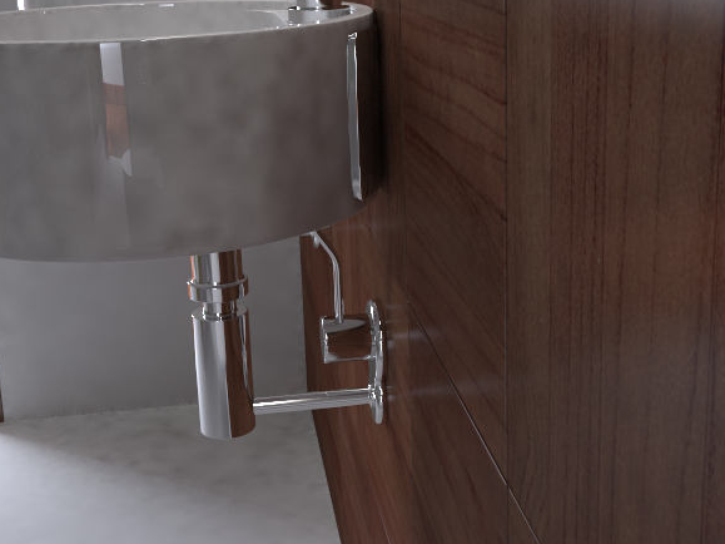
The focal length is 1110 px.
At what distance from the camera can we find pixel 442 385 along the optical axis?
80cm

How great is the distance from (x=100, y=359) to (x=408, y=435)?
1.37 meters

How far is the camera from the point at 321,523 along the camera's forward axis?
1.83 m

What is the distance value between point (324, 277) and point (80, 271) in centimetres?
70

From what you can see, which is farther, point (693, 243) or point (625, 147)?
point (625, 147)

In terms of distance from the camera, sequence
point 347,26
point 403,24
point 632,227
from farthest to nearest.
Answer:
point 347,26, point 403,24, point 632,227

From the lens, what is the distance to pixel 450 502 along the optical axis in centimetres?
81

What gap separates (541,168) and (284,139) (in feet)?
1.25

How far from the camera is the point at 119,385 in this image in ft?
7.39

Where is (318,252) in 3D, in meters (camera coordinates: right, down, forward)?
(-0.07, -0.03, 1.75)

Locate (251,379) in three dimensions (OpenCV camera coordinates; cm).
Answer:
(-11, 10, 109)

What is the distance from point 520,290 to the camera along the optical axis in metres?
0.57

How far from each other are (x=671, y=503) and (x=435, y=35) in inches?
16.5

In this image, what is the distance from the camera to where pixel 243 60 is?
824mm

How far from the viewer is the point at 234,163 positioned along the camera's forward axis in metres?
0.84

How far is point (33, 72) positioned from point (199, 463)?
134 centimetres

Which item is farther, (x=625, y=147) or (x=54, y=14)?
(x=54, y=14)

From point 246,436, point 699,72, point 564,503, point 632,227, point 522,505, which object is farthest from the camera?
point 246,436

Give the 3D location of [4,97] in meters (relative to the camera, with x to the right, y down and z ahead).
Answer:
(-0.26, -0.13, 0.81)

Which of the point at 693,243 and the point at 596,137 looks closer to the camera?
the point at 693,243

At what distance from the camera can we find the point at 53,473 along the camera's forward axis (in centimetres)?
203

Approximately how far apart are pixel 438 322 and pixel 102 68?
1.00 feet

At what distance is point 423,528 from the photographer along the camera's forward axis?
36.9 inches
